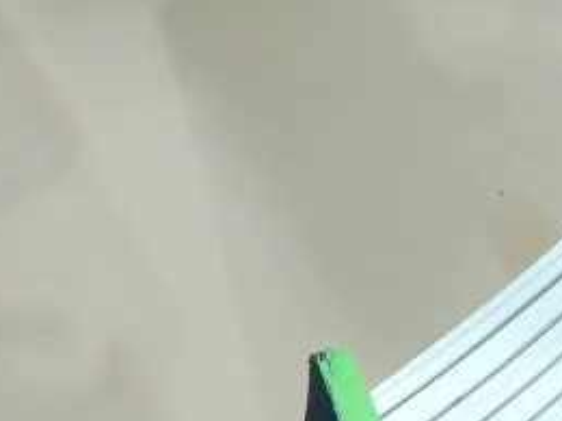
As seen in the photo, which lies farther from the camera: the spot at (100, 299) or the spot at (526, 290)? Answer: My answer is the spot at (526, 290).
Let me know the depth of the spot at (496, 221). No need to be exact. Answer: Estimated at 20 in.
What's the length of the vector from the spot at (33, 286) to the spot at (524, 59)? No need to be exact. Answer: approx 14 in
